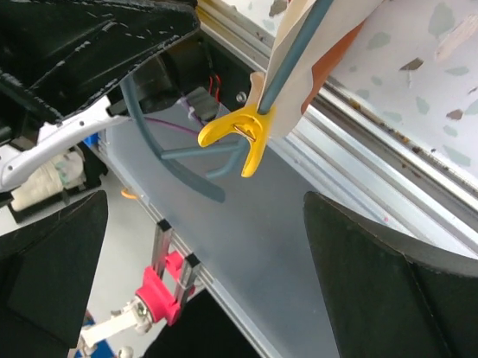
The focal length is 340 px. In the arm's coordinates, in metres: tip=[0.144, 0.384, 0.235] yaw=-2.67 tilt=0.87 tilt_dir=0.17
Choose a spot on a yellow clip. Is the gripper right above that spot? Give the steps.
Yellow clip: pixel (240, 129)
Spot straight below the gripper: (419, 64)
Offset right in the picture ≈ -0.025 m
Offset up in the picture ≈ 0.002 m
Picture right, in the arm's axes = (cos(yaw), sin(yaw)) = (cos(-2.67), sin(-2.67)) = (-0.891, -0.454)
Picture up, in the arm's axes = (-sin(yaw), cos(yaw)) = (0.454, -0.891)
Move = offset right * picture right + offset up * picture up = -0.025 * (-0.891, -0.454) + 0.002 * (0.454, -0.891) = (0.023, 0.010) m
Target = tip + move = (0.144, 0.384) + (0.023, 0.010) = (0.167, 0.394) m
Length of the move = sqrt(0.023^2 + 0.010^2) = 0.025 m
Lined up (within 0.02 m)? 0.025 >= 0.02, so no
